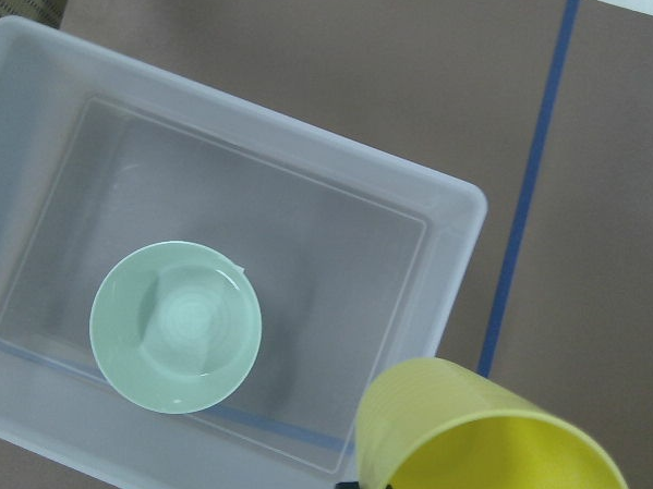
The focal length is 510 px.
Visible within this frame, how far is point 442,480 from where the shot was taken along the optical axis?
21.4cm

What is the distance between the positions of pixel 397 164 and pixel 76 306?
0.277 meters

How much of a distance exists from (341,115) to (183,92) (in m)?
0.134

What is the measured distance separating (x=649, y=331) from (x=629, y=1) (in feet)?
0.880

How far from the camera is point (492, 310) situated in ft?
1.304

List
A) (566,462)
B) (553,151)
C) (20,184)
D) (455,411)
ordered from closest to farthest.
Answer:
(455,411), (566,462), (20,184), (553,151)

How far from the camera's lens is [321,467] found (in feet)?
1.292

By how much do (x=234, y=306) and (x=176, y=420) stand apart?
3.95 inches

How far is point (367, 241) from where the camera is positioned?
402 mm

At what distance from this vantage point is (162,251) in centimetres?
37.1

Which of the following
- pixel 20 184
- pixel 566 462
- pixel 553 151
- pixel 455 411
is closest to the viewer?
pixel 455 411

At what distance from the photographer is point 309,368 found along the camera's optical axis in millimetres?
397

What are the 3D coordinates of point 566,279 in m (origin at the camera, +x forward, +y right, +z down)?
(0.398, 0.188, 0.027)

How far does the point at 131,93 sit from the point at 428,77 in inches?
9.16

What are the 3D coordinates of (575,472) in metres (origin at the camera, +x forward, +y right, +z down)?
(0.179, 0.088, 0.080)

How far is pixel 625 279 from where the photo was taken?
39.8cm

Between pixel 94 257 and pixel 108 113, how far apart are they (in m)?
0.116

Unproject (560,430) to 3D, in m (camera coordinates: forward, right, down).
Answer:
(0.179, 0.082, 0.066)

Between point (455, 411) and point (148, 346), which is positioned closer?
point (455, 411)

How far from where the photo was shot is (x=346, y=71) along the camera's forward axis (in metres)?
0.409

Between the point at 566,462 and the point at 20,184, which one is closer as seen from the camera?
the point at 566,462

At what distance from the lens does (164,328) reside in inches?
15.71
